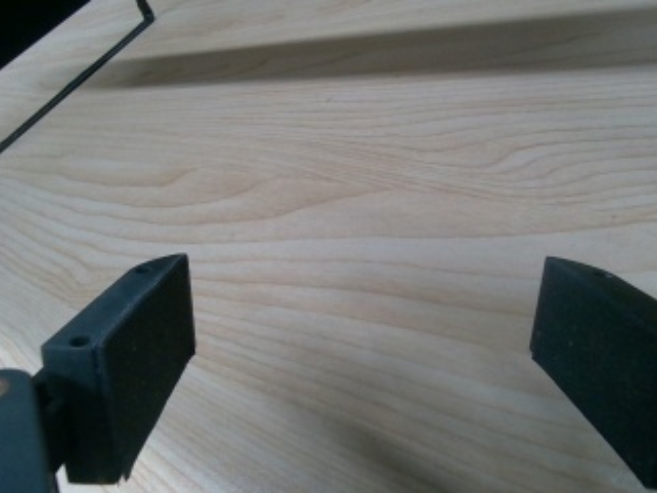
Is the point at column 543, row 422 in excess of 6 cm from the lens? Yep.
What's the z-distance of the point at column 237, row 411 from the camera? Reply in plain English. The camera is 12.4 cm from the point at column 237, row 411.
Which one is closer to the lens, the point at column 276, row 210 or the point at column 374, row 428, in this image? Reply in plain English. Looks like the point at column 374, row 428.
